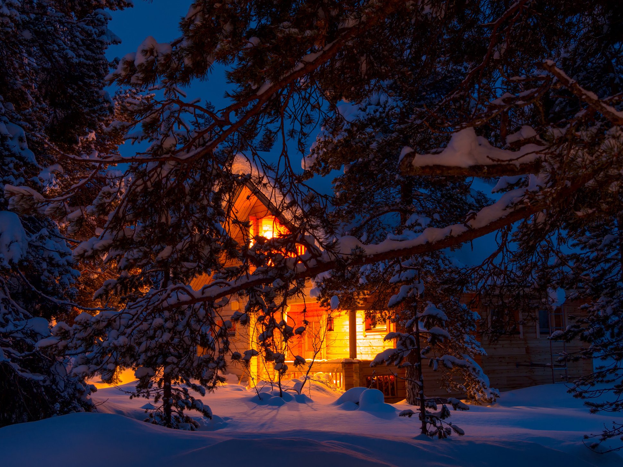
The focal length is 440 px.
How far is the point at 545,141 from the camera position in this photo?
3498mm

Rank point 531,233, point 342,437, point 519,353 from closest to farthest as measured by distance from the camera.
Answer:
1. point 531,233
2. point 342,437
3. point 519,353

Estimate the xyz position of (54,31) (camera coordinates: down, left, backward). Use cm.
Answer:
(-378, 480, -814)

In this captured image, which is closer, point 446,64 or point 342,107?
point 446,64

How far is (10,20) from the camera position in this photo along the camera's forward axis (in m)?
6.62

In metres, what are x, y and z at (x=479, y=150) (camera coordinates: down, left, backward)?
(-0.64, -1.29, -3.44)

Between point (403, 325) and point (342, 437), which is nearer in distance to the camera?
point (342, 437)

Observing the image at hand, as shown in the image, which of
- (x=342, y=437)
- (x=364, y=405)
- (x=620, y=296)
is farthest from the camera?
(x=364, y=405)

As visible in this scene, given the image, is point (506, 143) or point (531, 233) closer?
point (506, 143)

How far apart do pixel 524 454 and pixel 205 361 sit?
5098 millimetres

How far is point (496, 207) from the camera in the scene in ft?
14.0

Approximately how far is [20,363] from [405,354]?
679cm

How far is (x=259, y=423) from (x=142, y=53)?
9.40 metres

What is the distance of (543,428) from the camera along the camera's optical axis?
10709 mm

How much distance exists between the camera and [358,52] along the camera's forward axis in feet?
18.4

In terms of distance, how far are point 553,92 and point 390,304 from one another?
429 cm

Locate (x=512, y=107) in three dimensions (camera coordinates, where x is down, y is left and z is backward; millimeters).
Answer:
(-1671, -2667, -5954)

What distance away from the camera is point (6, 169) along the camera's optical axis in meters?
7.14

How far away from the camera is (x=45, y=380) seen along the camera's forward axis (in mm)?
7510

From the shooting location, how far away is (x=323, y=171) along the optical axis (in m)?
9.39

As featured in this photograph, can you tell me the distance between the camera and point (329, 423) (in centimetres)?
1058

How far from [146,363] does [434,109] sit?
4.80m

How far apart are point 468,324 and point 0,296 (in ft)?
30.5
